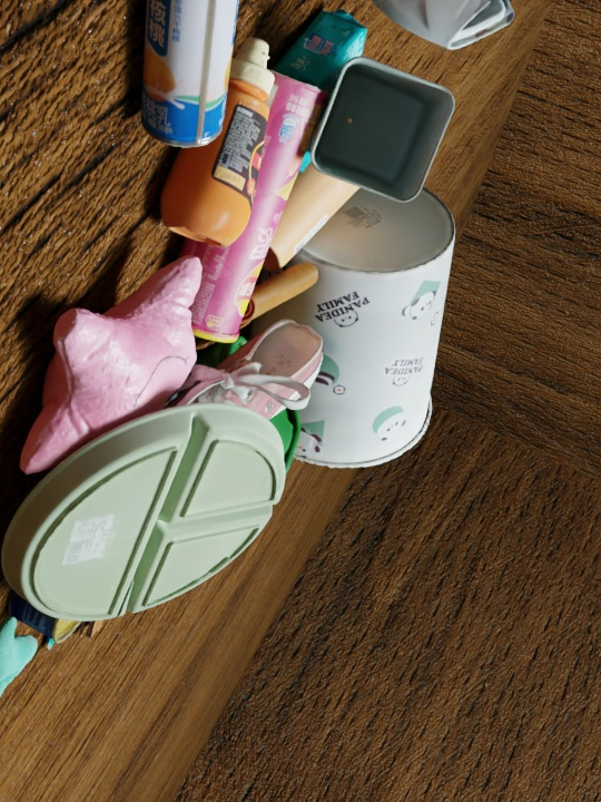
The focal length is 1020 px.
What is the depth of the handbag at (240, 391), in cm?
96.3
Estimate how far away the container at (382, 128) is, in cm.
82.1
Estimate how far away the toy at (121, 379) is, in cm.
73.1
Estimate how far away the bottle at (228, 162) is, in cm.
74.3
